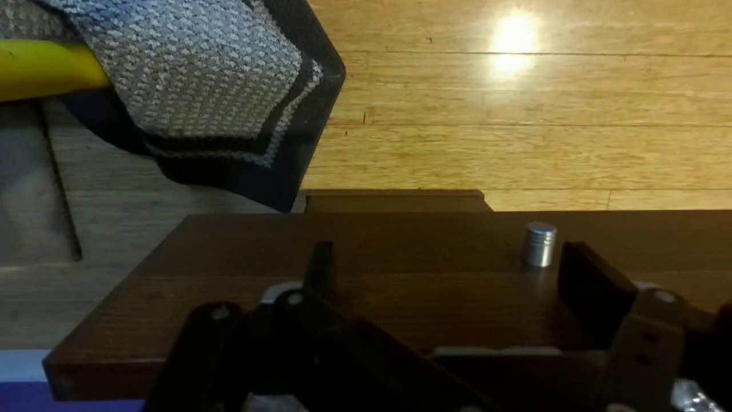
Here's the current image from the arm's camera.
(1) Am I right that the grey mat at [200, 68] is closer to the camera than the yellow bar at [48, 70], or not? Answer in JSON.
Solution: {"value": false}
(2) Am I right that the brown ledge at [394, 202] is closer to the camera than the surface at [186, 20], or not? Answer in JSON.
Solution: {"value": false}
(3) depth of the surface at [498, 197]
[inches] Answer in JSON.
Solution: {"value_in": 35.0}
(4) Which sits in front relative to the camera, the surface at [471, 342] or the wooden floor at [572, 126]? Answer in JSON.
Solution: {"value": "surface at [471, 342]"}
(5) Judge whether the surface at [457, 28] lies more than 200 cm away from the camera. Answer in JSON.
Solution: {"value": false}
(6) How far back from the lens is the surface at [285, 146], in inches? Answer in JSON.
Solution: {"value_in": 33.2}
